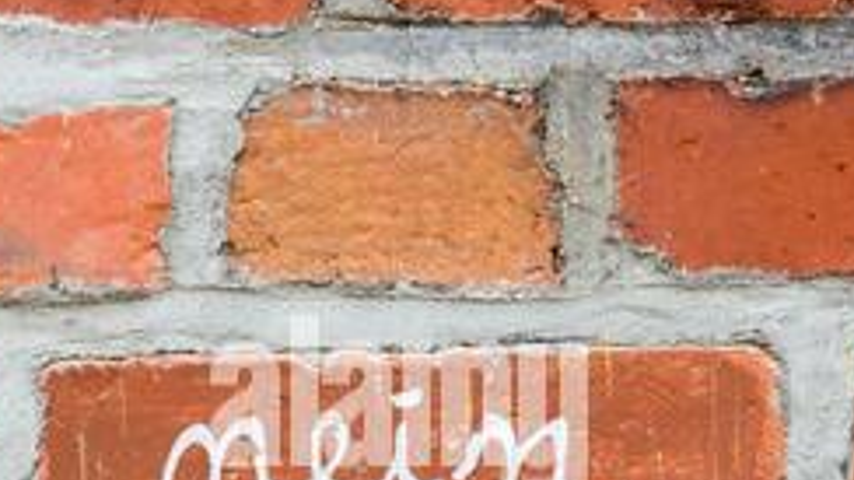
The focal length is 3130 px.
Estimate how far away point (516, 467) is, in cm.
101.2
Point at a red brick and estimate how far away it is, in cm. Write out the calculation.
Location: (628, 439)
Endpoints: (47, 453), (782, 446)
Span in pixels = √((782 - 47)² + (453 - 446)²) = 735 px
Real span ≈ 23.8 cm
Distance = focal length · real span / span in pixels = 3130 · 23.8 / 735 = 101.4 cm
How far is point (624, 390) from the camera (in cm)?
101.2
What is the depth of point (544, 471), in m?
1.01
